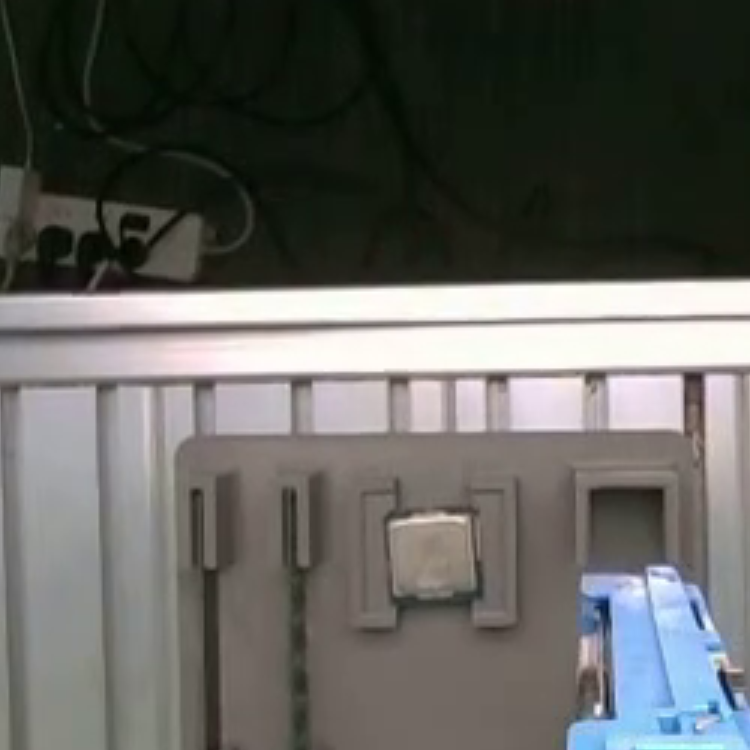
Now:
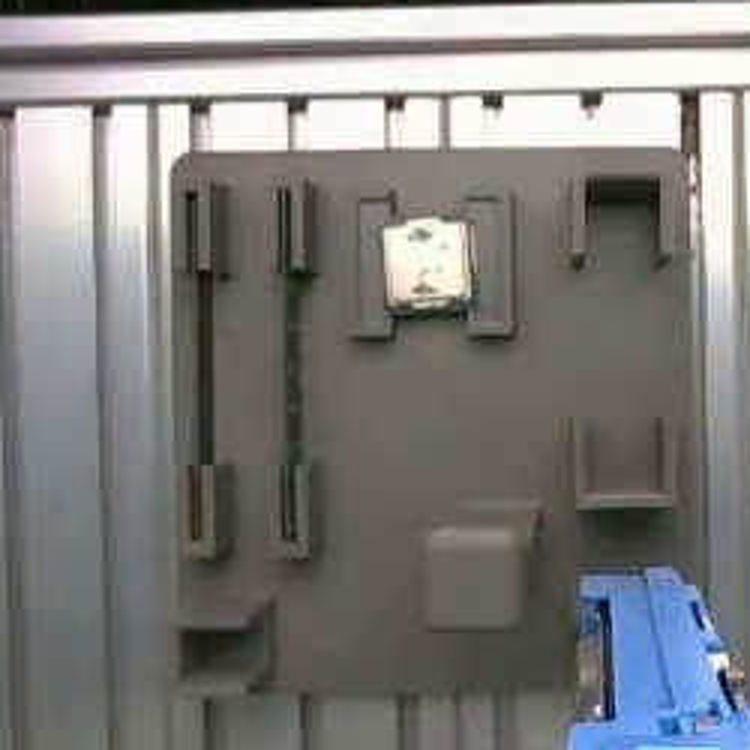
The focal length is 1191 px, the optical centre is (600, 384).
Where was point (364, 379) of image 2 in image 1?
[370, 668]
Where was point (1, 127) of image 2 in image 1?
[6, 405]
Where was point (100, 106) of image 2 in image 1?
[104, 385]
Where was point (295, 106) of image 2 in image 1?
[299, 386]
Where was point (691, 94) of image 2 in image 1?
[695, 375]
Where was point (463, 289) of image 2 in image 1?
[467, 580]
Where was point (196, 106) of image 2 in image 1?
[200, 385]
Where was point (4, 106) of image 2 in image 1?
[9, 385]
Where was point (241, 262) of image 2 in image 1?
[246, 553]
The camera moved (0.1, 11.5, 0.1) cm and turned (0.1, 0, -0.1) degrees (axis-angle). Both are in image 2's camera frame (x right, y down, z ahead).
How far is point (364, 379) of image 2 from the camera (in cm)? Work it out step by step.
In image 1: (370, 668)
Lens distortion: small
Without the rotation = (370, 668) rotated by (-0.1, 0, 0.1) degrees = (369, 670)
Shift in y = 670 − 379 = 291 px
Pixels from centre = 670 − 384 = 286 px
Depth = (focal length × move down − pixels from centre × move ahead) ÷ shift = (1191 × 11.5 − 286 × 0.1) ÷ 291 = (13696.5 − 28.6) ÷ 291 = 13667.9 ÷ 291 = 47.0 cm
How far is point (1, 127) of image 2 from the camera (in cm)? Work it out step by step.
In image 1: (6, 405)
Lens distortion: small
Without the rotation = (6, 405) rotated by (-0.1, 0, 0.1) degrees = (6, 406)
Shift in y = 406 − 127 = 279 px
Pixels from centre = 406 − 384 = 22 px
Depth = (focal length × move down − pixels from centre × move ahead) ÷ shift = (1191 × 11.5 − 22 × 0.1) ÷ 279 = (13696.5 − 2.2) ÷ 279 = 13694.3 ÷ 279 = 49.1 cm
